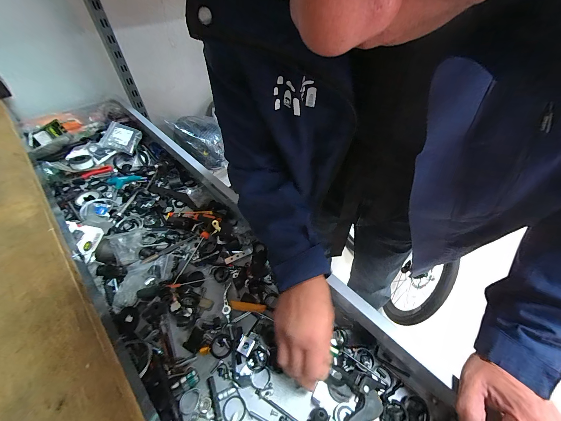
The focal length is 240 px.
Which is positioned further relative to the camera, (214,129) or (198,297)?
(214,129)

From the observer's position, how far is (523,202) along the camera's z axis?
263 millimetres

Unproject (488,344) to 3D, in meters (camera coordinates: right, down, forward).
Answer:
(0.268, 0.173, 0.307)

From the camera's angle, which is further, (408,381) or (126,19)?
(126,19)

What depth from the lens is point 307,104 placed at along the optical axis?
28.3 cm

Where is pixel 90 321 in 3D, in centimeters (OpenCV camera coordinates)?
(-22.4, 13.1, 28.0)

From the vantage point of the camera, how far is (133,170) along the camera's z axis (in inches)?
27.16

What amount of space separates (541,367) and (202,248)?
54.1 centimetres

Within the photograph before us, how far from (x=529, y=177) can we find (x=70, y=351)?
1.668ft

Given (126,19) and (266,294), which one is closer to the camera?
(266,294)

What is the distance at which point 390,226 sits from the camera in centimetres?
58.0

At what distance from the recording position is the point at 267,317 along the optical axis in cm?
43.7

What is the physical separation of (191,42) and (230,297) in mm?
1021

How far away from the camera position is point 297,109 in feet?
0.890

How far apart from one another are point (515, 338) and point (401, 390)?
179 millimetres

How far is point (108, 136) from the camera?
0.711 m

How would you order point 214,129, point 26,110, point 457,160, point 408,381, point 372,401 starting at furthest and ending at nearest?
point 214,129
point 26,110
point 408,381
point 372,401
point 457,160

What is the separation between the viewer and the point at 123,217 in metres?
0.574

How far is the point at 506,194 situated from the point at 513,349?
0.612ft

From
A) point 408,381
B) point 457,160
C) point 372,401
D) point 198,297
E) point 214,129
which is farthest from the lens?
point 214,129

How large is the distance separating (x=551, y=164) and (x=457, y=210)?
0.097 m

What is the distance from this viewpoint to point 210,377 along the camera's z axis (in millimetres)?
375

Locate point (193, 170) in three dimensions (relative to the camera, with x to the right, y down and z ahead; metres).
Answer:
(-0.247, -0.112, 0.672)
